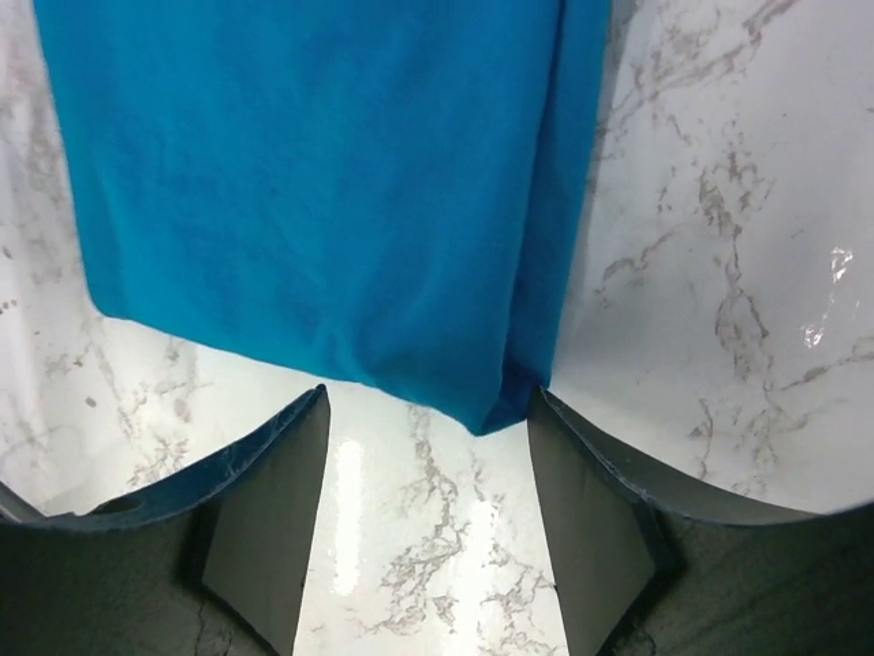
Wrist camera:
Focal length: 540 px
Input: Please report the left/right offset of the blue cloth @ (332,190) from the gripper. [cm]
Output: left: 2.9
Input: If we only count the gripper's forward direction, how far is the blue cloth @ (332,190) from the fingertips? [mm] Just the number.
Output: 56
